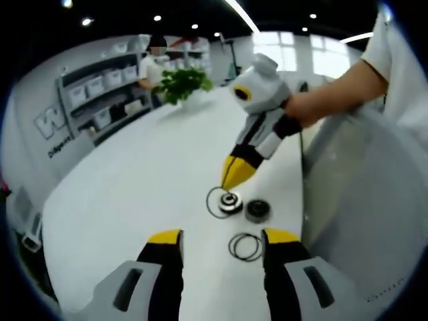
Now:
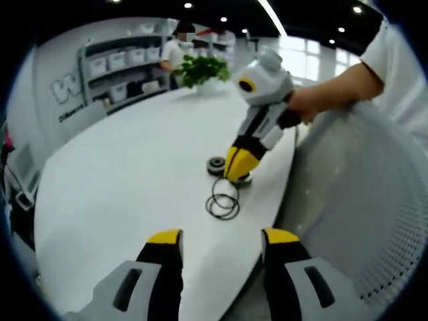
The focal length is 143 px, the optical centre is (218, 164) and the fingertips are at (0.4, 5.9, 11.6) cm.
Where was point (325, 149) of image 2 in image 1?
[334, 157]
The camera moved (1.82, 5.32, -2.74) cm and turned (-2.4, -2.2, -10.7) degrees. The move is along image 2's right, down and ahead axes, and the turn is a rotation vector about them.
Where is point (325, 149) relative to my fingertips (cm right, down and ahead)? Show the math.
Same point in image 1: (334, 157)
Lens distortion: too large to triangulate
Depth by eye ≈ 23.5 cm
Right of the camera ≈ 22.3 cm
Down from the camera ≈ -3.2 cm
Offset = (right, down, depth) − fingertips = (22.3, -3.2, 23.5) − (0.4, 5.9, 11.6) = (21.9, -9.1, 11.9) cm
Would closing now pinch that exact spot? no
